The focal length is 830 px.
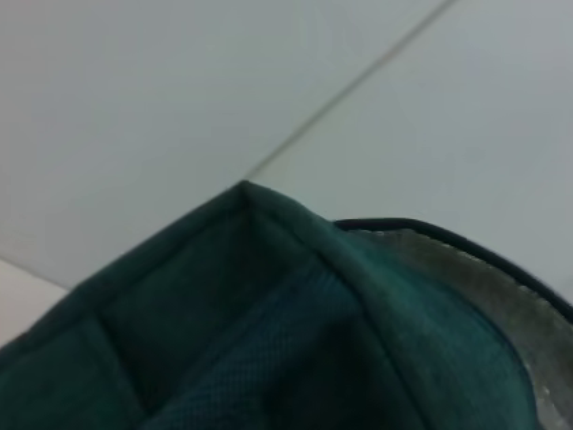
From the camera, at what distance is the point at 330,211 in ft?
1.690

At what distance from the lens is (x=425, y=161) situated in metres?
0.518

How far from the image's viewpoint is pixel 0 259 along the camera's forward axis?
0.440m

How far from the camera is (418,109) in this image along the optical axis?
481 mm

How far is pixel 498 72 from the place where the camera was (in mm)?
487

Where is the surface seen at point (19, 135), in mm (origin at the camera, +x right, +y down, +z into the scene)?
(-124, -37, 387)

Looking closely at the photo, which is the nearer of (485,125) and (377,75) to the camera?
(377,75)

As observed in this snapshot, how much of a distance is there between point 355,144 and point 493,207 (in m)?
0.153

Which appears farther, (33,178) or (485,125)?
(485,125)

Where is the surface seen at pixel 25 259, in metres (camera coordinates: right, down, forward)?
(-0.139, 0.024, 0.445)

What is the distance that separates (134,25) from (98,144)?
0.227ft

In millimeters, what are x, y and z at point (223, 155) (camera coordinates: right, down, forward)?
(-34, -32, 445)

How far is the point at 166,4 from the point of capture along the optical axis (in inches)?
14.40

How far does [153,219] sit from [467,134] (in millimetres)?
202

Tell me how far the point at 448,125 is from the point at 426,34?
0.079 metres

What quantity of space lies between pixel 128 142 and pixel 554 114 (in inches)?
11.13

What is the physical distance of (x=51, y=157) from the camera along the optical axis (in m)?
0.402

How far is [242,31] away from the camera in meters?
0.393

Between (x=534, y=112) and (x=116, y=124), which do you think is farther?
(x=534, y=112)

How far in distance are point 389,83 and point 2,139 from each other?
20.5 centimetres

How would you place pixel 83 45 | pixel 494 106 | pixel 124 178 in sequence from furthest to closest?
pixel 494 106 → pixel 124 178 → pixel 83 45

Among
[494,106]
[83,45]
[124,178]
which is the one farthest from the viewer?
[494,106]

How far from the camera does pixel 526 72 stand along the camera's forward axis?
19.55 inches
